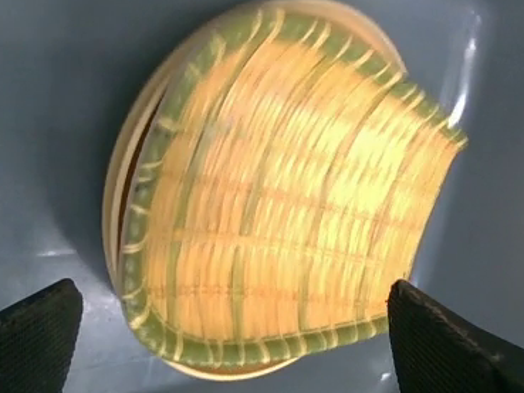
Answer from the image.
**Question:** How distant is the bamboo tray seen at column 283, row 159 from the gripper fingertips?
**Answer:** Approximately 14.4 cm.

